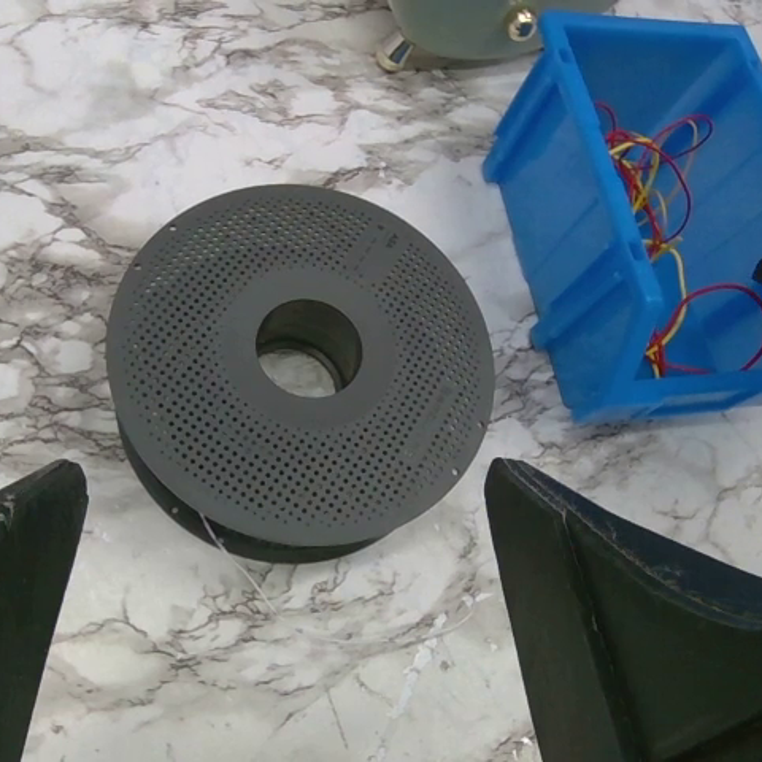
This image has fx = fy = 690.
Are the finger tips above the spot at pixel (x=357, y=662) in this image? Yes.
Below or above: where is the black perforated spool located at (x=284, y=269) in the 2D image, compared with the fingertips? Above.
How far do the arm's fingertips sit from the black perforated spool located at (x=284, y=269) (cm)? About 22.9 cm.
